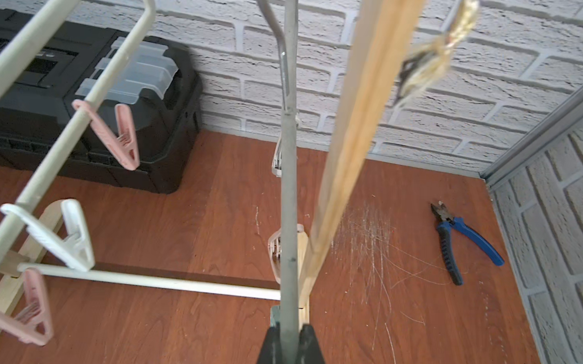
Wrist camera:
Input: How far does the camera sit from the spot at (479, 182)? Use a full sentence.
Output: From where the picture was taken, the spot at (479, 182) is about 625 mm away.
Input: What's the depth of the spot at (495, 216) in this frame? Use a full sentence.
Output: In this image, the depth of the spot at (495, 216) is roughly 580 mm.
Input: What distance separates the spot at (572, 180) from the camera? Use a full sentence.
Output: Looking through the camera, the spot at (572, 180) is about 463 mm away.
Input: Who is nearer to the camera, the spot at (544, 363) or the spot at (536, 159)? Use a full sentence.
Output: Between the spot at (544, 363) and the spot at (536, 159), the one more in the foreground is the spot at (544, 363).
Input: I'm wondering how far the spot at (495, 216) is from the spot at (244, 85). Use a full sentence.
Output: The 3D distance between the spot at (244, 85) and the spot at (495, 216) comes to 594 mm.
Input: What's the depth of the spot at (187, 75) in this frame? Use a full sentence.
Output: From the lens, the spot at (187, 75) is about 463 mm away.
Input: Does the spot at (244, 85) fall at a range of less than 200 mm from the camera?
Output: No.
